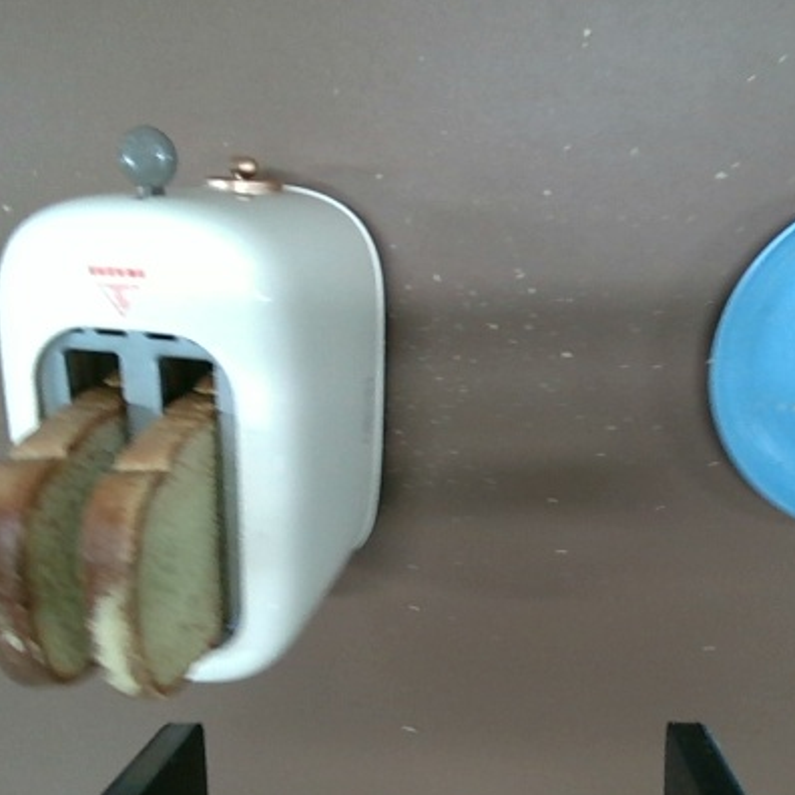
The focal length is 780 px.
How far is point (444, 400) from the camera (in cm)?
47.8
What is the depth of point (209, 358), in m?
0.316
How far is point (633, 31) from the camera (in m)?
0.402
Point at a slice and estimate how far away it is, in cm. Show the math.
Location: (31, 496)
Opposite edges: (16, 679), (56, 415)
Span in pixels = √((56 - 16)² + (679 - 415)²) = 267 px
True span ≈ 10.1 cm
Depth = focal length · true span / span in pixels = 780 · 10.1 / 267 = 29.5 cm
